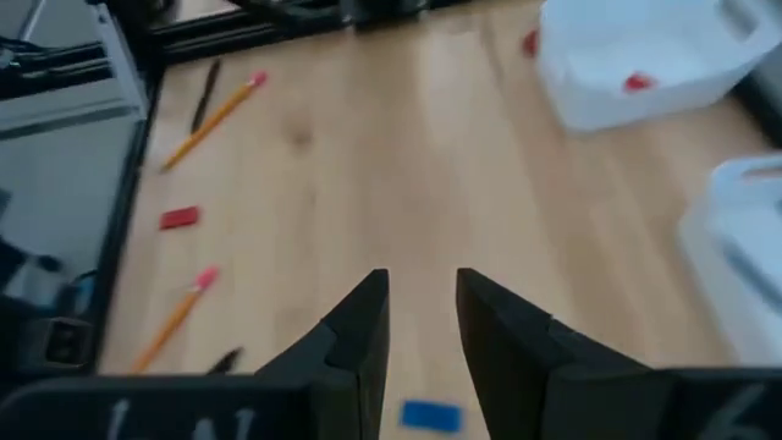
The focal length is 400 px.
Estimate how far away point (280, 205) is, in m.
0.462
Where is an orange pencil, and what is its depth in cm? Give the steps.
Position in the image: (259, 78)
Opposite edges: (161, 169), (264, 72)
Size in pixels = √((264 − 161)² + (169 − 72)²) = 141 px
Actual size ≈ 19.6 cm
Depth = focal length × actual size / size in pixels = 400 × 19.6 / 141 = 55.6 cm
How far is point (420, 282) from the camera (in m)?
0.392
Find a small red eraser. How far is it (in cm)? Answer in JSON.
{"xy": [180, 218], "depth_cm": 47.0}
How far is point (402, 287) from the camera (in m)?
0.393
